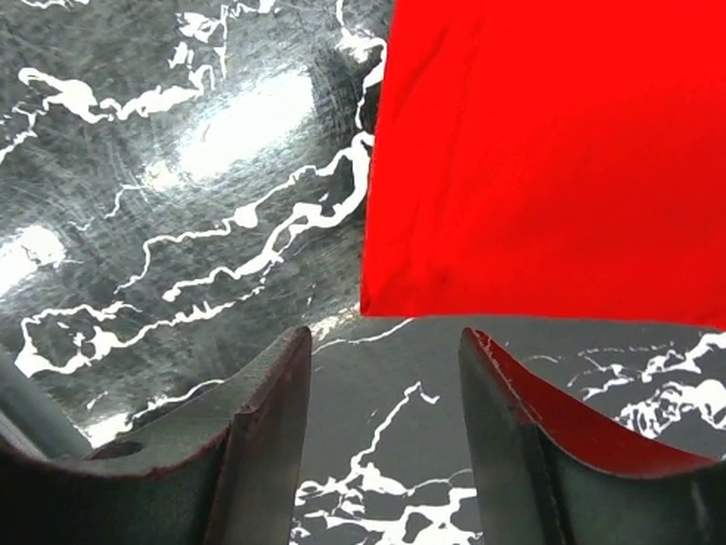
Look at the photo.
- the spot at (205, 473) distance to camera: 6.8cm.
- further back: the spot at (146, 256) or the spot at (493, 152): The spot at (146, 256).
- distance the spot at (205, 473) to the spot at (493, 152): 12.0cm.
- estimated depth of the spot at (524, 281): 17.4cm.
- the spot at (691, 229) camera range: 16.3cm.
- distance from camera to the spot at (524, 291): 17.5cm.
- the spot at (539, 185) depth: 16.1cm.
